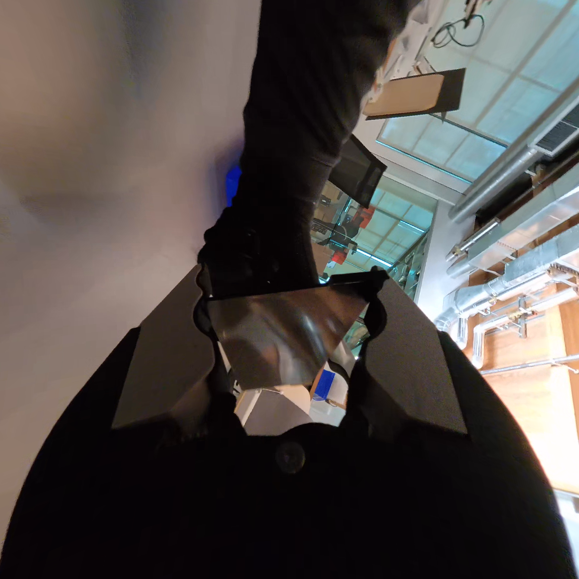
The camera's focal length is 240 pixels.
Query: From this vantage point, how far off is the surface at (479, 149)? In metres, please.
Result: 4.2
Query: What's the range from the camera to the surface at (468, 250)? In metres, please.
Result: 3.7
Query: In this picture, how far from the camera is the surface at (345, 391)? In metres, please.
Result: 1.8
